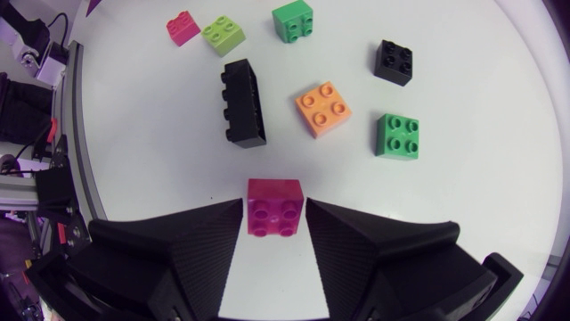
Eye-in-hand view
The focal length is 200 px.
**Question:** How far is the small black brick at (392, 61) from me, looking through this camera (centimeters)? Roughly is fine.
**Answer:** 14 cm.

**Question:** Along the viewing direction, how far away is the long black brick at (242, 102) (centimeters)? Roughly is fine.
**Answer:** 14 cm.

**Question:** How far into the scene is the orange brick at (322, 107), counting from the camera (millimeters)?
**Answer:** 142 mm.

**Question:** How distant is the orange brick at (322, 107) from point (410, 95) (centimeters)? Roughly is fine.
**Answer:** 9 cm.

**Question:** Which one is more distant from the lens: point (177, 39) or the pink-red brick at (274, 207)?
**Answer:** Point (177, 39).

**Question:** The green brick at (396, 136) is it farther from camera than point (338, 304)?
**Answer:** Yes.

